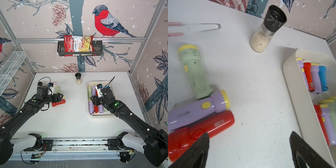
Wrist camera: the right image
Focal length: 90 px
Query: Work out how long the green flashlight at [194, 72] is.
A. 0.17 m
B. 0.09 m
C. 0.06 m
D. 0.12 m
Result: D.
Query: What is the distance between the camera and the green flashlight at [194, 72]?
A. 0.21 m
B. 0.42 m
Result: A.
